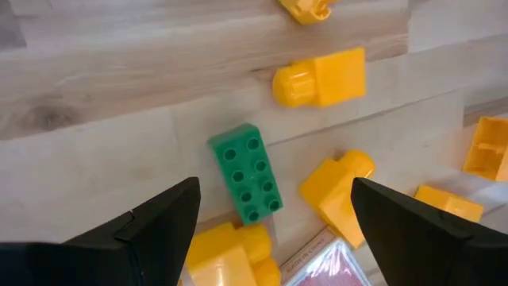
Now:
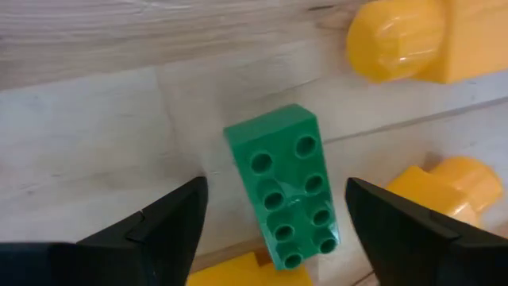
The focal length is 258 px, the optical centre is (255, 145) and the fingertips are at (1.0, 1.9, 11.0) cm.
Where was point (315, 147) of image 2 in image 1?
[259, 144]
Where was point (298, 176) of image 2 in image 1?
[250, 161]
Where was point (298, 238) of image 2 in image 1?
[255, 202]
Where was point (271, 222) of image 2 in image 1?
[238, 191]
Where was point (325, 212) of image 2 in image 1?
[270, 183]
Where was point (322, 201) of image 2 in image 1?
[267, 176]
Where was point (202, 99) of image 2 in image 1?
[195, 123]
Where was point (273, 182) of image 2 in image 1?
[237, 166]
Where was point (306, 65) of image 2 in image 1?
[253, 100]
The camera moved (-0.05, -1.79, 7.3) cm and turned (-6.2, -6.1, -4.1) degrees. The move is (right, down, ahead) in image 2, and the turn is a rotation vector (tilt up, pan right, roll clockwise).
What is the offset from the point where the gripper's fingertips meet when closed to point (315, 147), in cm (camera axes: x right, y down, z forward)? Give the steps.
Match in image 1: (259, 144)
Lens distortion: small
With the camera's turn undone = (259, 144) rotated by (6.2, 6.1, 4.1) degrees = (288, 117)
Disparity in y = 117 - 147 = -30 px
Pixels from centre = 117 - 145 = -28 px
Depth = (focal length × move down - pixels from centre × move ahead) / disparity = (258 × (-1.79) - (-28) × 7.3) / (-30) = (-461.82 - (-204.4)) / (-30) = -257.42 / (-30) = 8.6 cm
Right of the camera = (x - centre x) × depth / focal length = (315 - 255) × 8.6 / 258 = 2.0 cm
Down from the camera = (y - centre y) × depth / focal length = (147 - 145) × 8.6 / 258 = 0.1 cm
Offset = (right, down, depth) - fingertips = (2.0, 0.1, 8.6) - (1.0, 1.9, 11.0) = (1.0, -1.8, -2.4) cm
Between the fingers? no
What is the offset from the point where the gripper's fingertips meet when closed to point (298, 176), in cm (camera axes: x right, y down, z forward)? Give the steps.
Match in image 1: (250, 161)
Lens distortion: small
With the camera's turn undone = (250, 161) rotated by (6.2, 6.1, 4.1) degrees = (277, 134)
Disparity in y = 134 - 176 = -42 px
Pixels from centre = 134 - 145 = -11 px
Depth = (focal length × move down - pixels from centre × move ahead) / disparity = (258 × (-1.79) - (-11) × 7.3) / (-42) = (-461.82 - (-80.3)) / (-42) = -381.52 / (-42) = 9.1 cm
Right of the camera = (x - centre x) × depth / focal length = (298 - 255) × 9.1 / 258 = 1.5 cm
Down from the camera = (y - centre y) × depth / focal length = (176 - 145) × 9.1 / 258 = 1.1 cm
Offset = (right, down, depth) - fingertips = (1.5, 1.1, 9.1) - (1.0, 1.9, 11.0) = (0.5, -0.8, -1.9) cm
Between the fingers? maybe
